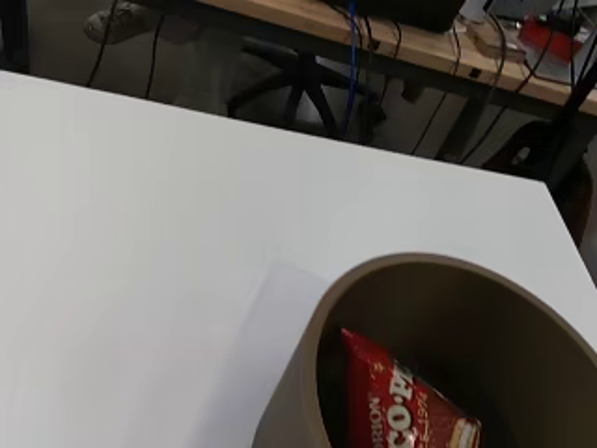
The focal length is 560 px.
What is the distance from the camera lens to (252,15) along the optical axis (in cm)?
104.2

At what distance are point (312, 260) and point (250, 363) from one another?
0.131m

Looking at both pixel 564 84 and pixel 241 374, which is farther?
pixel 564 84

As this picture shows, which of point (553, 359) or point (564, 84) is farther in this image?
point (564, 84)

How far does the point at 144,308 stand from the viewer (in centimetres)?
46.0

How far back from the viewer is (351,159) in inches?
26.33

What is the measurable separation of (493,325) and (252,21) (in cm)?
87.1

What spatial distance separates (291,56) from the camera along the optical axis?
82.06 inches

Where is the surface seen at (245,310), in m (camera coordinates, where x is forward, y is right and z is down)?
(0.489, -0.048, 0.075)

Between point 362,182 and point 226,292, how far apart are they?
23.2 cm

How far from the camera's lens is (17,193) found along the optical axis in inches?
19.58

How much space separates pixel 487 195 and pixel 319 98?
142.1 centimetres

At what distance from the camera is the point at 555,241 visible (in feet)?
2.230

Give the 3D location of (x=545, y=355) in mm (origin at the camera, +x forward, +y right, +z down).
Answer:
(319, 136, 74)

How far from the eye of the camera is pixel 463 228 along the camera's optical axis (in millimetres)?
646

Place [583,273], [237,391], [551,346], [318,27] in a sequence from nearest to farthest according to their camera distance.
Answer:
1. [551,346]
2. [237,391]
3. [583,273]
4. [318,27]

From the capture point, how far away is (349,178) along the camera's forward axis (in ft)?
2.119

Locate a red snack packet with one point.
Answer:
[402,400]
